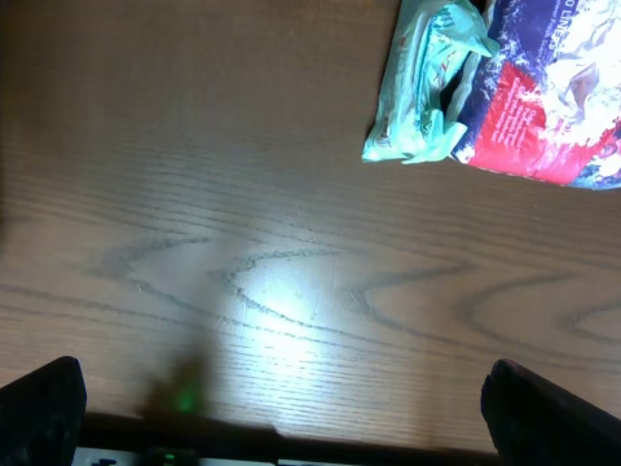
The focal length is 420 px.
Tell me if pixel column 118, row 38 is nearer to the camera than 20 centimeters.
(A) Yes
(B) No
(B)
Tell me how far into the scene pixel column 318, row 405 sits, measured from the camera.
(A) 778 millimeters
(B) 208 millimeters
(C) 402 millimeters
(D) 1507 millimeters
(C)
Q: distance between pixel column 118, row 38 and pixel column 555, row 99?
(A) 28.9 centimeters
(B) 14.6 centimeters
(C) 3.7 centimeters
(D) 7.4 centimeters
(A)
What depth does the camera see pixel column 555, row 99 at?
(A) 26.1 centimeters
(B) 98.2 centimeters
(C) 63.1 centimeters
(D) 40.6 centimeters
(A)
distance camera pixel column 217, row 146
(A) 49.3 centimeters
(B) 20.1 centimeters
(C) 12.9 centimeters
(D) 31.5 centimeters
(D)
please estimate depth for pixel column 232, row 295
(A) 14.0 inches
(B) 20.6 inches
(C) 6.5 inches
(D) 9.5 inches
(A)
